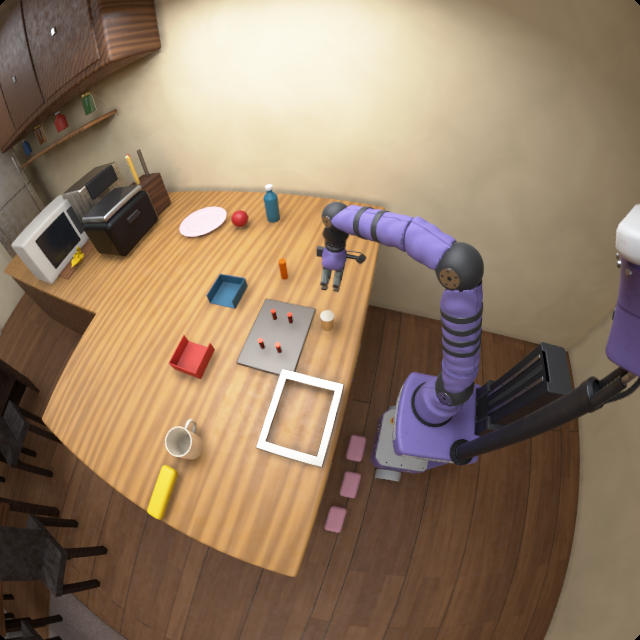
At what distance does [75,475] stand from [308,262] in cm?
243.3

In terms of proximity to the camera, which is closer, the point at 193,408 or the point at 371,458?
the point at 193,408

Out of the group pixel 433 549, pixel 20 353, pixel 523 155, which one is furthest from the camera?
pixel 20 353

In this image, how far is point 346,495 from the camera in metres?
1.33

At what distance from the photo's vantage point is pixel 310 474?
2.198 ft

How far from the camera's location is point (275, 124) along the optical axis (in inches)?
44.75

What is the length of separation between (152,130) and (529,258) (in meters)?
2.56

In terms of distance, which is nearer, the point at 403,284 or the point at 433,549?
the point at 433,549

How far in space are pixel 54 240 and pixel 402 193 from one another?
2.16 metres

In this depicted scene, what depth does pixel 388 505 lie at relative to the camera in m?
1.32

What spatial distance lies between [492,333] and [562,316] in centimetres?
65.5

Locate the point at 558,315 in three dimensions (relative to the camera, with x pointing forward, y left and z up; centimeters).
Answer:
(156.8, -190.3, 3.6)

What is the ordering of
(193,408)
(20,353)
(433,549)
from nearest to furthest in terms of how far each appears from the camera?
(193,408) < (433,549) < (20,353)

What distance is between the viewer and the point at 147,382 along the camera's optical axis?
82.0cm

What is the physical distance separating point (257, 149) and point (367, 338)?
1478mm

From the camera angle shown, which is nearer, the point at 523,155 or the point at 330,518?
the point at 523,155

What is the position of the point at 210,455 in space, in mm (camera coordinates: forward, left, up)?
(693, 327, -404)

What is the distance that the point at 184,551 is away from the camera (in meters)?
1.11

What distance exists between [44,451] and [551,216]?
4.21m

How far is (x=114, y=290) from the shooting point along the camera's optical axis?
1.08 metres

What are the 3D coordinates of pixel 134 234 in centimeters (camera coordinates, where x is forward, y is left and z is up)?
(120.8, 103.2, 47.6)

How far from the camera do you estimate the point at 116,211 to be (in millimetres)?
1053

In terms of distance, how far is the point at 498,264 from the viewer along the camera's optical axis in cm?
145.3
